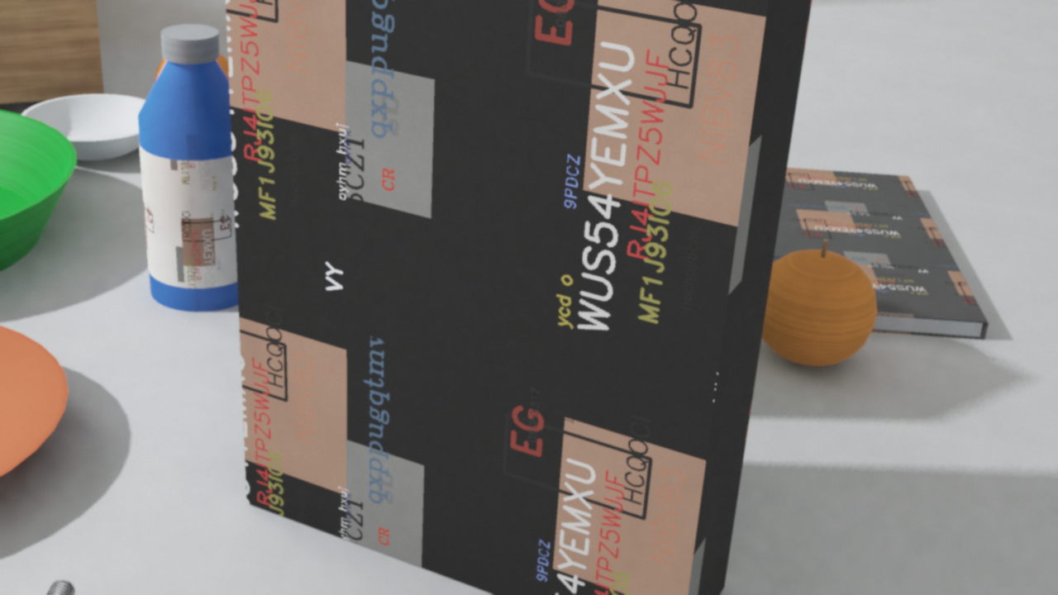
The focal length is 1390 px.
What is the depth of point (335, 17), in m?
0.501
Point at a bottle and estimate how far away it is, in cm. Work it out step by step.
Pixel: (189, 175)
Edges: (180, 25), (192, 311)
Size in the image = √((192 − 180)² + (311 − 25)²) = 286 px
Actual size ≈ 15.8 cm
Depth = focal length × actual size ÷ size in the image = 1390 × 15.8 ÷ 286 = 76.8 cm
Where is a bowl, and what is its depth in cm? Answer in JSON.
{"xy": [93, 123], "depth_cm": 102.1}
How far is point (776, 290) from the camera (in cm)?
74.4
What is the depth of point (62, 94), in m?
1.056
